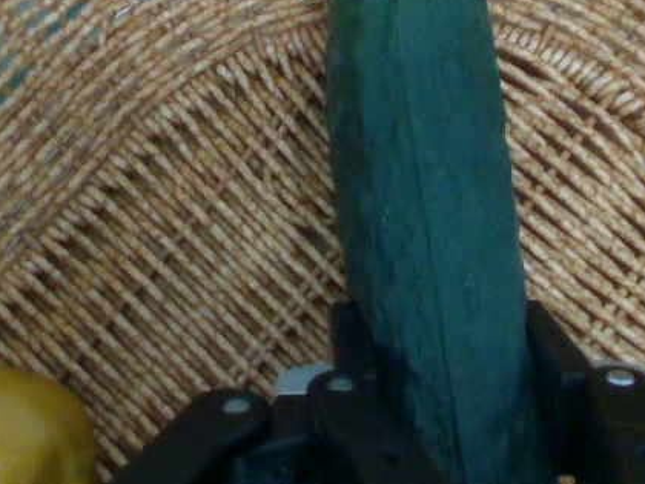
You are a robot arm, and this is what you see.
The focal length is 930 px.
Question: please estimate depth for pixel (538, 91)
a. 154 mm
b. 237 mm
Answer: b

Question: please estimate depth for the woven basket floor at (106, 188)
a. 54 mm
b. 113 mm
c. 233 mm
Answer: c

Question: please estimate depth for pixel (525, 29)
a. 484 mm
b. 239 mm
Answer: b

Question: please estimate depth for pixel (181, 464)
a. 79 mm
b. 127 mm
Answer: b

